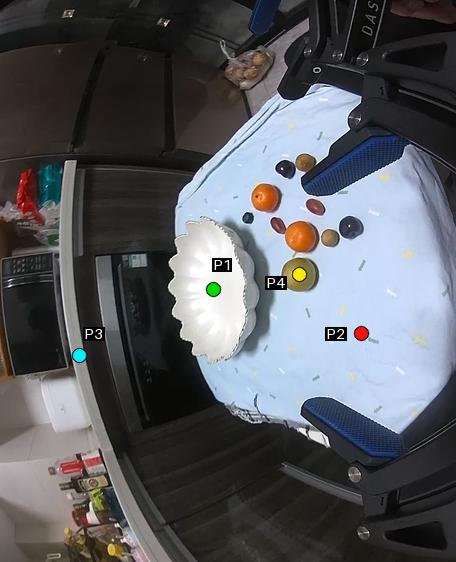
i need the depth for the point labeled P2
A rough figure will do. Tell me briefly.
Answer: It's 11 inches away.
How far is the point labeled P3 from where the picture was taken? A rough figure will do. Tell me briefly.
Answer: Maybe 23 inches.
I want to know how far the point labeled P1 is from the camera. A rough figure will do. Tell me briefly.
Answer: Depth: 22 inches.
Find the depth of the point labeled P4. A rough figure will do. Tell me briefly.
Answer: I'd say 12 inches.
